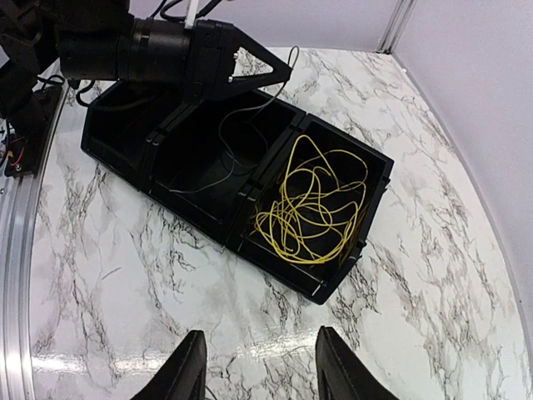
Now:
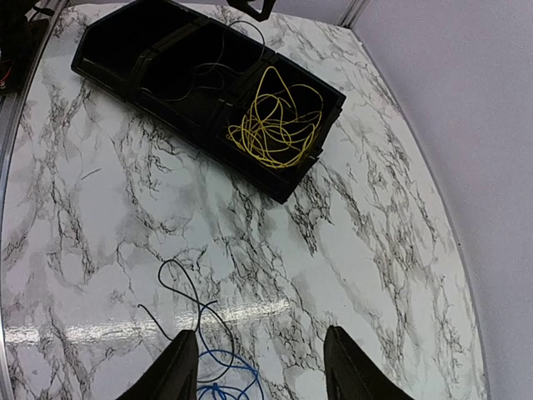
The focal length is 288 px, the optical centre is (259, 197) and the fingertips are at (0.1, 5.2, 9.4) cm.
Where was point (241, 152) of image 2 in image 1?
[272, 253]
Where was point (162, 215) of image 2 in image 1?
[188, 320]
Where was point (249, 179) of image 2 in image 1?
[282, 281]
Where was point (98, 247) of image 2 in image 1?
[124, 352]
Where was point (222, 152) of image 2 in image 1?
[249, 252]
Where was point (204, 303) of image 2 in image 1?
out of view
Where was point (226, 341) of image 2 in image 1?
out of view
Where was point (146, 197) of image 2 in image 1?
[170, 301]
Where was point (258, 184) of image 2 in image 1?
[293, 287]
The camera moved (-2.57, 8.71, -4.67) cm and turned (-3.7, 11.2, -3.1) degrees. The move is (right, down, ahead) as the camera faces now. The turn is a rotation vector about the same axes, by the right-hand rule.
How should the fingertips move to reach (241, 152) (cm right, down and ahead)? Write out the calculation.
Same point in image 1: (272, 253)
Lens distortion: small
Corrected for the turn = (272, 253) rotated by (3.7, -11.2, 3.1) degrees = (213, 233)
Disparity in y = 233 − 152 = 81 px
Pixels from centre = 233 − 197 = 36 px
Depth = (focal length × move down − pixels from centre × move ahead) ÷ disparity = (288 × 8.71 − 36 × (-4.67)) ÷ 81 = (2508.48 − (-168.12)) ÷ 81 = 2676.6 ÷ 81 = 33.0 cm
Right of the camera = (x − centre x) × depth ÷ focal length = (241 − 259) × 33.0 ÷ 288 = -2.1 cm
Down from the camera = (y − centre y) × depth ÷ focal length = (152 − 197) × 33.0 ÷ 288 = -5.2 cm
From the fingertips = (right, down, depth) − fingertips = (-2.1, -5.2, 33.0) − (0.1, 5.2, 9.4) = (-2.2, -10.4, 23.6) cm
Between the fingers? no
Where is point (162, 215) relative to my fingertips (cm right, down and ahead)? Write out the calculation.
Same point in image 1: (188, 320)
Lens distortion: too large to triangulate
Estimated depth ≈ 31.6 cm
Right of the camera ≈ -11.1 cm
Down from the camera ≈ 2.0 cm
From the fingertips = (right, down, depth) − fingertips = (-11.1, 2.0, 31.6) − (0.1, 5.2, 9.4) = (-11.2, -3.2, 22.2) cm
Between the fingers? no
